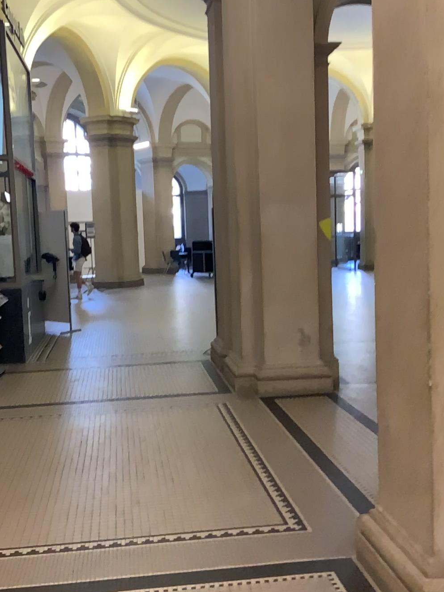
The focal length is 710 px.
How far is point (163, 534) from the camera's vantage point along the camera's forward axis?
11.7 ft

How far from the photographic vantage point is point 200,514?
3.81 m

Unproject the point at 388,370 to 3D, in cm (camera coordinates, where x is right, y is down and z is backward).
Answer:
(67, 30, -292)

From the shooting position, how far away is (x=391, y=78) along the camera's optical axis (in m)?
2.76

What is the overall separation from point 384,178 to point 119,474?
8.59 feet

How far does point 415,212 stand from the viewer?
2732mm

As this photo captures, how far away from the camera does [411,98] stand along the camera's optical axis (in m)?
2.65

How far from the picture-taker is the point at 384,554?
3009mm

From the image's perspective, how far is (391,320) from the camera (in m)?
2.87

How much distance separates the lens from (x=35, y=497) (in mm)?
4099

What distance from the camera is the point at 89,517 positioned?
3805 mm

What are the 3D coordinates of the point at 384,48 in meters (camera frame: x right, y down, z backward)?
(0.65, -0.99, -2.84)

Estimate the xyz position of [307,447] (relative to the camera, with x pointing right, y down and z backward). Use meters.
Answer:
(0.57, 1.01, -4.82)
